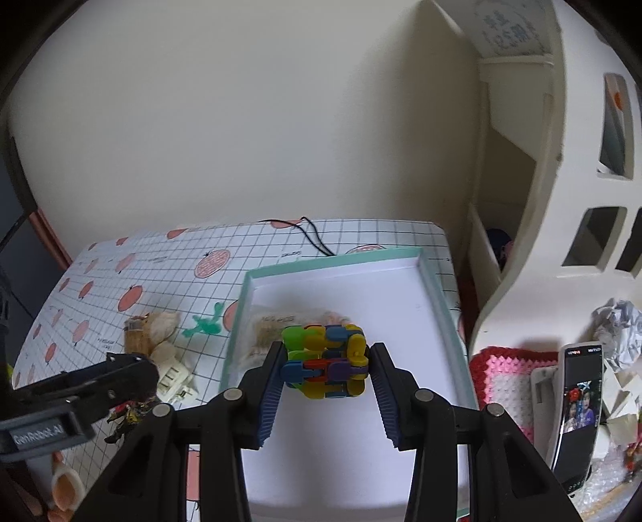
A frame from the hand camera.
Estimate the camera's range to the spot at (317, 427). Estimated at 19.5 centimetres.
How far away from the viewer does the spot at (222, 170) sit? Maybe 45.7 centimetres.
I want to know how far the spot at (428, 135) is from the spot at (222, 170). Looks like 41.1 centimetres.
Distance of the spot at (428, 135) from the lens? 33.4 centimetres or so.
